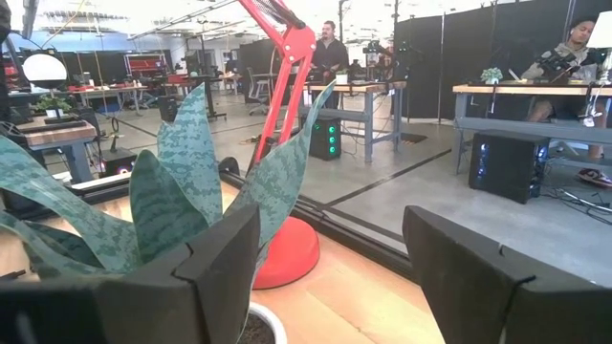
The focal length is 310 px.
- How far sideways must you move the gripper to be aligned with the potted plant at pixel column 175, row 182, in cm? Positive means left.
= +7.1
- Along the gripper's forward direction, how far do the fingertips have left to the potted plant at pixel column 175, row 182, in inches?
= 1.5
